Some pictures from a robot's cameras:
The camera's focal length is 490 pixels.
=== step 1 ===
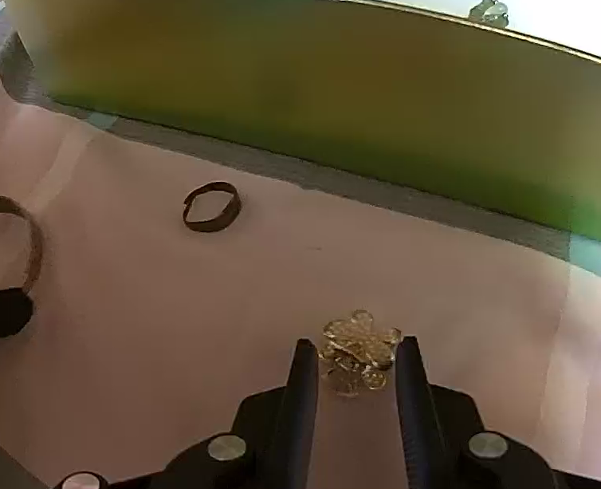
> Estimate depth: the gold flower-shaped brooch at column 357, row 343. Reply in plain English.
About 13.6 centimeters from the camera.
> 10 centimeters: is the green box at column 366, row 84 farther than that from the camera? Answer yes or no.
Yes.
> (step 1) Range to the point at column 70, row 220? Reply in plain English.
I'd say 17.8 centimeters.
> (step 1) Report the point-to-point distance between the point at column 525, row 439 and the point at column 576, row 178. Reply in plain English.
Around 8.1 centimeters.
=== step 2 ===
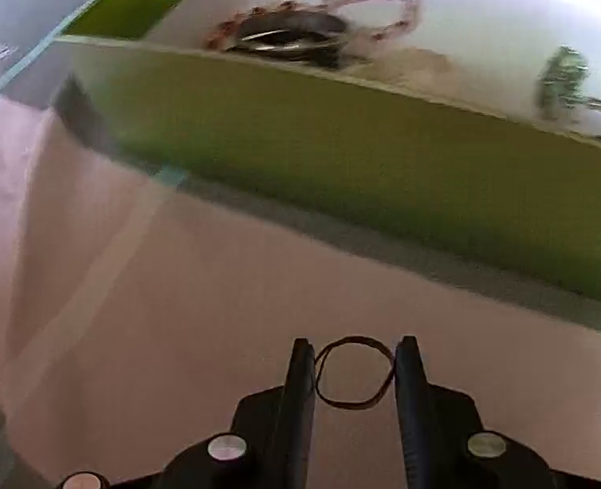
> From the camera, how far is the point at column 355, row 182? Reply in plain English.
16.4 centimeters or so.
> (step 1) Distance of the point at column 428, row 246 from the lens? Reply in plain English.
The camera is 15.9 centimeters from the point at column 428, row 246.
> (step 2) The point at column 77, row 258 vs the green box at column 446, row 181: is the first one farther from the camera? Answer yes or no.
Yes.
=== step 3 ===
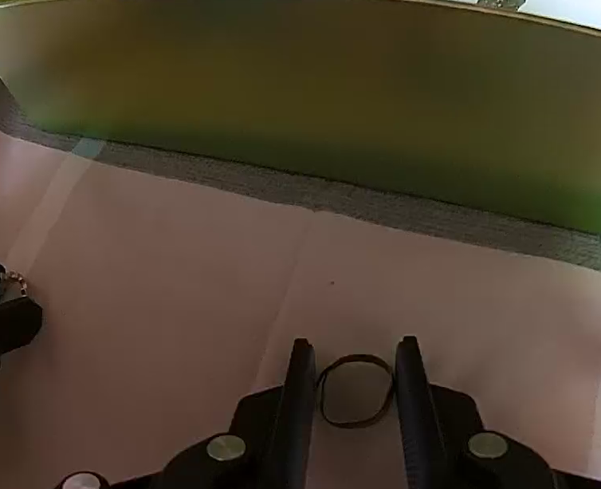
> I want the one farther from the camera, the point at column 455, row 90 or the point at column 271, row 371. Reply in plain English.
The point at column 271, row 371 is the farther one.
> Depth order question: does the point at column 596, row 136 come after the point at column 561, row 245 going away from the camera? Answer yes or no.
No.
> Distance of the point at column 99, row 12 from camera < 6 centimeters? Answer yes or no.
No.
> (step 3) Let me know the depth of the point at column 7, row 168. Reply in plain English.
Roughly 19.6 centimeters.
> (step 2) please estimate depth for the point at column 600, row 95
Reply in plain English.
It's roughly 20.2 centimeters from the lens.
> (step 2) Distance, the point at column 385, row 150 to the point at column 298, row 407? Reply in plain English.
I'd say 8.1 centimeters.
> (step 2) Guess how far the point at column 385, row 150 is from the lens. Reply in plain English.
Estimated at 14.2 centimeters.
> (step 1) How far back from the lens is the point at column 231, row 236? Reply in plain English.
The depth is 16.8 centimeters.
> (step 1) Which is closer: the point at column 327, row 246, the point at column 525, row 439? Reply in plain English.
The point at column 525, row 439 sits closer.
